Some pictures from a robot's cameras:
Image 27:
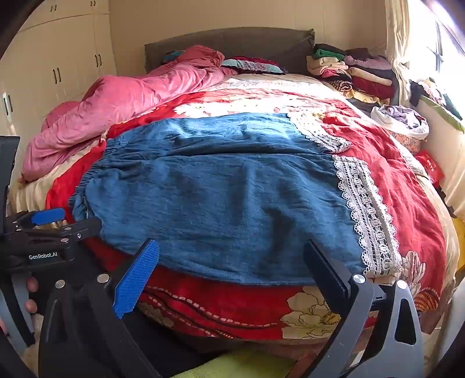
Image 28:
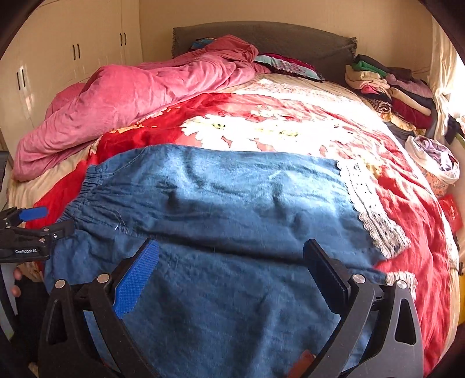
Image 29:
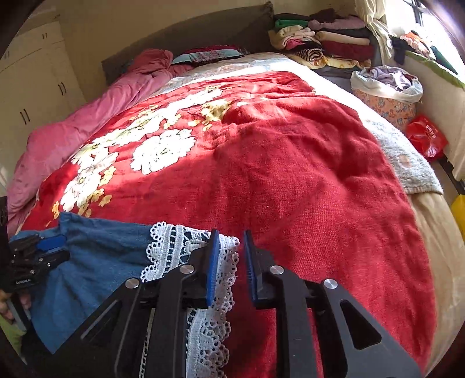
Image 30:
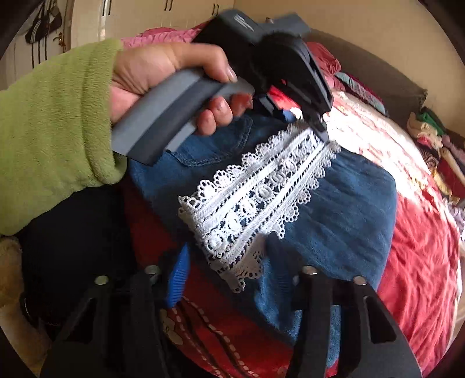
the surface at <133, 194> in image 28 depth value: 223 millimetres
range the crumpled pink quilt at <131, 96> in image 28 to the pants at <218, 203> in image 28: 437 millimetres
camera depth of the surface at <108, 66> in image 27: 1768 millimetres
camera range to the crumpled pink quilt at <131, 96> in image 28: 401 millimetres
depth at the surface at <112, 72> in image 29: 1514 millimetres
